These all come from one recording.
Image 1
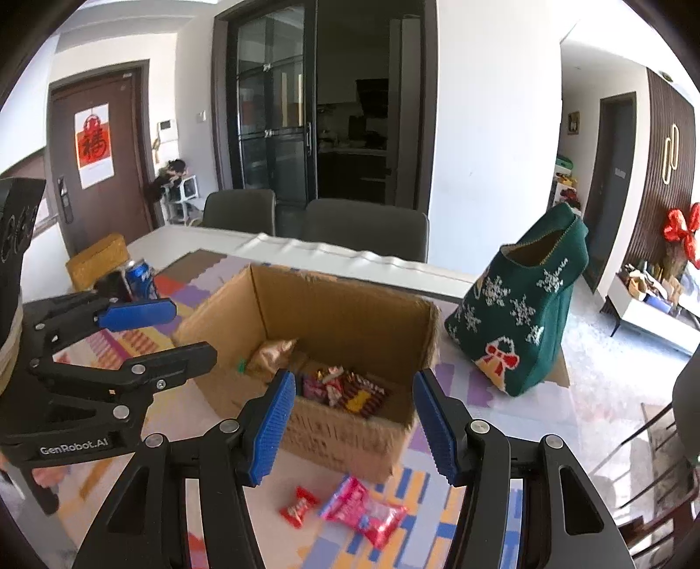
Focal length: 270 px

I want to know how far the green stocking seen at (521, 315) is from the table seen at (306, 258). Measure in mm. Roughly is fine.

511

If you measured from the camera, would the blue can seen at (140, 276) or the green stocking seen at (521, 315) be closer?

green stocking

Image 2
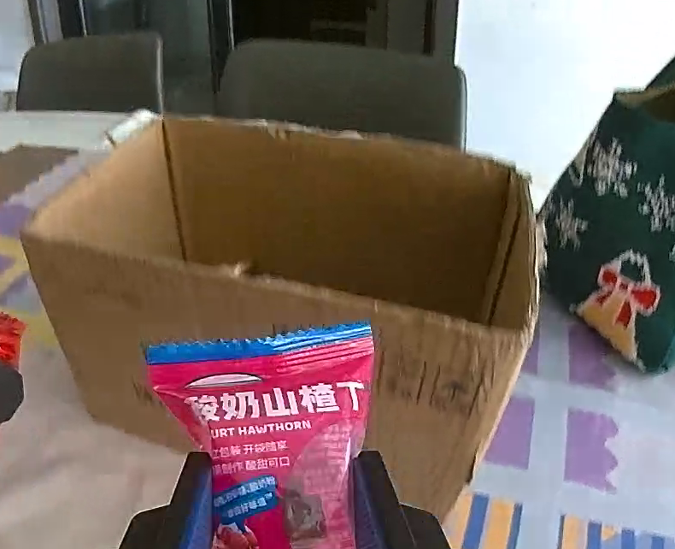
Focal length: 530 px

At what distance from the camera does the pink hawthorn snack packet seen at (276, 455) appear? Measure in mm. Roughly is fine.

110

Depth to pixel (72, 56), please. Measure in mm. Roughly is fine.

895

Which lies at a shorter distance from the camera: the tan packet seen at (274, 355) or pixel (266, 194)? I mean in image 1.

tan packet seen at (274, 355)

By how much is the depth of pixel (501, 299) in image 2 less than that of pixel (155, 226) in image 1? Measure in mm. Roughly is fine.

1585

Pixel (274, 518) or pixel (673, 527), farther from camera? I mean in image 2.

pixel (673, 527)

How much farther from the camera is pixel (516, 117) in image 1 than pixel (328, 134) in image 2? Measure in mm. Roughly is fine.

532

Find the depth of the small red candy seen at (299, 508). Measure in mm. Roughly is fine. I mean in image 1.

206

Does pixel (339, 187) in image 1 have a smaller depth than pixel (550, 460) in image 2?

no

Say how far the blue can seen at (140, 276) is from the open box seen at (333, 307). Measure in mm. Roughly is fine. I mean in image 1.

443

